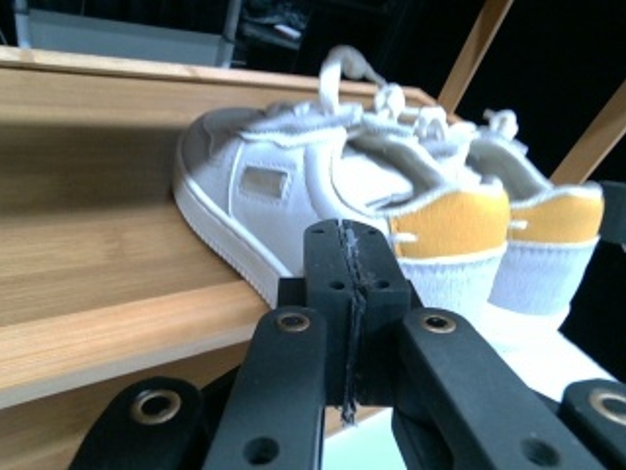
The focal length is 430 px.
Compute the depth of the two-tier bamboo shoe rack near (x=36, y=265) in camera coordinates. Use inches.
5.7
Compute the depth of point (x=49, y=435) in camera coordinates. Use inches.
10.4
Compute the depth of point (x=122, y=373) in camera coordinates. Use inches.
5.1
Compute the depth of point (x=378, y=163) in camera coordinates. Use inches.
4.9
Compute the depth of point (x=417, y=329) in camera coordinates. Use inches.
2.7
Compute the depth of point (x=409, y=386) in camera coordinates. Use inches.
2.8
